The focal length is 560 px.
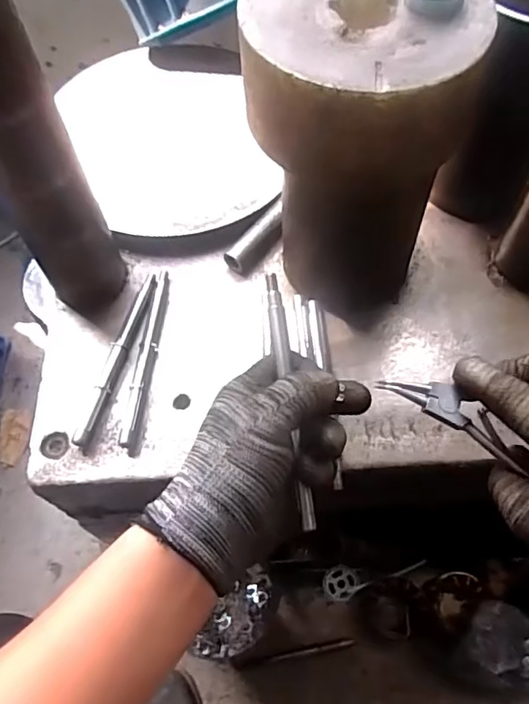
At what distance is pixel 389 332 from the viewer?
47.9cm

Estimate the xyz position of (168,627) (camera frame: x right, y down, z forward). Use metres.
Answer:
(-0.051, 0.147, 0.294)

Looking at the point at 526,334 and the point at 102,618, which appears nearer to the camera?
the point at 102,618

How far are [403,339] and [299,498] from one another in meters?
0.190

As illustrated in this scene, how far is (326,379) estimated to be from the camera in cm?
33.1

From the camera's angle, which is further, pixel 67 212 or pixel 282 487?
pixel 67 212

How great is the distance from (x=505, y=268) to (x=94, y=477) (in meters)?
0.389

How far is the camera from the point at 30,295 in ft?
1.670

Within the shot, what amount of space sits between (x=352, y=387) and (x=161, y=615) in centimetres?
17.1

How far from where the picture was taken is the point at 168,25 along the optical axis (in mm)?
597

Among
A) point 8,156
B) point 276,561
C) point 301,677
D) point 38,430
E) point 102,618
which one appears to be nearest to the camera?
point 102,618

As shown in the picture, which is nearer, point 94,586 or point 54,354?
point 94,586

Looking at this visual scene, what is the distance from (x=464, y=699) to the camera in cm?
71.0

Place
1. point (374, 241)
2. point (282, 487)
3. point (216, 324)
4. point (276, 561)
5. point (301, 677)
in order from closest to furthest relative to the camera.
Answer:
point (282, 487)
point (374, 241)
point (216, 324)
point (301, 677)
point (276, 561)

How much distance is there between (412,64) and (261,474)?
0.765ft

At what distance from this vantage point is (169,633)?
0.295 meters

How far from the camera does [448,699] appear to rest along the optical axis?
2.347 feet

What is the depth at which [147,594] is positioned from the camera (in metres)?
0.292

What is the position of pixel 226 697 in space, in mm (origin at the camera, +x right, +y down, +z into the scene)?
(-50, 459, 721)

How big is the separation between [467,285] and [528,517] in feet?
0.836

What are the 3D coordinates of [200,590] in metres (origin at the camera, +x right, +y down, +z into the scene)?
(-0.034, 0.130, 0.299)

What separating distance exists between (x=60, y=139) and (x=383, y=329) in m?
0.281

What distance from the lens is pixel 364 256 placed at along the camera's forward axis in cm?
41.8
